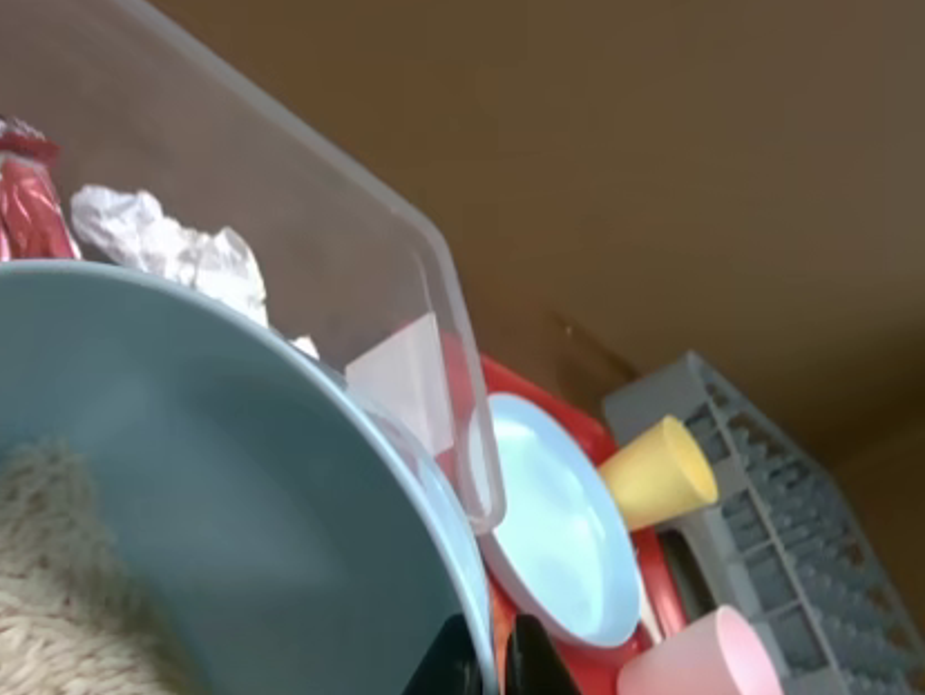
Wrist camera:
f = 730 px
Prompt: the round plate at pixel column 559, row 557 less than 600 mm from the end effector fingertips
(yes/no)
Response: yes

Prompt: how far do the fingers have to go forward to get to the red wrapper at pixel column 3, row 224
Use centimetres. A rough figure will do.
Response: 19 cm

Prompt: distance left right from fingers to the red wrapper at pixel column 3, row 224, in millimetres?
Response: 180 mm left

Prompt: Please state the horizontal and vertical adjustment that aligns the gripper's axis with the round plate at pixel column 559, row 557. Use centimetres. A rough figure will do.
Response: 4 cm right, 25 cm down

